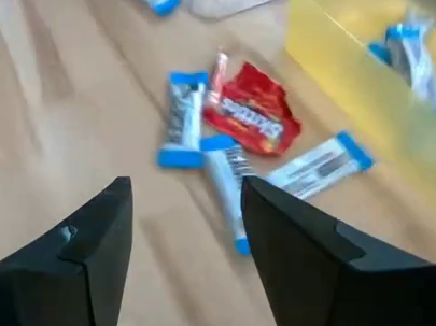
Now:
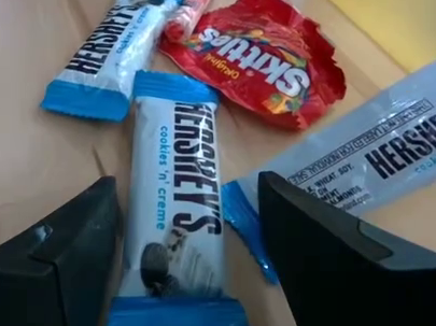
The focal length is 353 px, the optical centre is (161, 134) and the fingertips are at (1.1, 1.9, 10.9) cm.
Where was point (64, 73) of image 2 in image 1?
[166, 146]
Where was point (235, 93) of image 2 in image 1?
[246, 141]
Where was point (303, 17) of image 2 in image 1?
[276, 85]
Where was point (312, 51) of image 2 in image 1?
[282, 110]
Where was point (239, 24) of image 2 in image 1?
[242, 94]
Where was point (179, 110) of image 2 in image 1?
[227, 154]
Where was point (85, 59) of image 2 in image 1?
[173, 135]
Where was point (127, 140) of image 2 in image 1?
[204, 176]
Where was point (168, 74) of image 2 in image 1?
[214, 137]
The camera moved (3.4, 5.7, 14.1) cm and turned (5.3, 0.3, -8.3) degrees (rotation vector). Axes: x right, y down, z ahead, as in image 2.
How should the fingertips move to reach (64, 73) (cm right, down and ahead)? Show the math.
Same point in image 1: (166, 146)
Lens distortion: small
Corrected for the turn = (166, 146) rotated by (-5.3, -0.3, 8.3) degrees = (160, 179)
Disparity in y = 179 - 73 = 106 px
Pixels from centre = 179 - 134 = 45 px
Depth = (focal length * move down - pixels from centre * move ahead) / disparity = (353 * 5.7 - 45 * 14.1) / 106 = (2012.1 - 634.5) / 106 = 1377.6 / 106 = 13.0 cm
Right of the camera = (x - centre x) * depth / focal length = (64 - 161) * 13.0 / 353 = -3.6 cm
Down from the camera = (y - centre y) * depth / focal length = (73 - 134) * 13.0 / 353 = -2.2 cm
Offset = (right, down, depth) - fingertips = (-3.6, -2.2, 13.0) - (1.1, 1.9, 10.9) = (-4.7, -4.1, 2.1) cm
Is that point where the fingertips would close? no
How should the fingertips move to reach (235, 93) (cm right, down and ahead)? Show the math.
Same point in image 1: (246, 141)
Lens distortion: small
Corrected for the turn = (246, 141) rotated by (-5.3, -0.3, 8.3) degrees = (240, 186)
Disparity in y = 186 - 93 = 93 px
Pixels from centre = 186 - 134 = 52 px
Depth = (focal length * move down - pixels from centre * move ahead) / disparity = (353 * 5.7 - 52 * 14.1) / 93 = (2012.1 - 733.2) / 93 = 1278.9 / 93 = 13.8 cm
Right of the camera = (x - centre x) * depth / focal length = (235 - 161) * 13.8 / 353 = 2.9 cm
Down from the camera = (y - centre y) * depth / focal length = (93 - 134) * 13.8 / 353 = -1.6 cm
Offset = (right, down, depth) - fingertips = (2.9, -1.6, 13.8) - (1.1, 1.9, 10.9) = (1.8, -3.5, 2.9) cm
Is that point where the fingertips would close? no
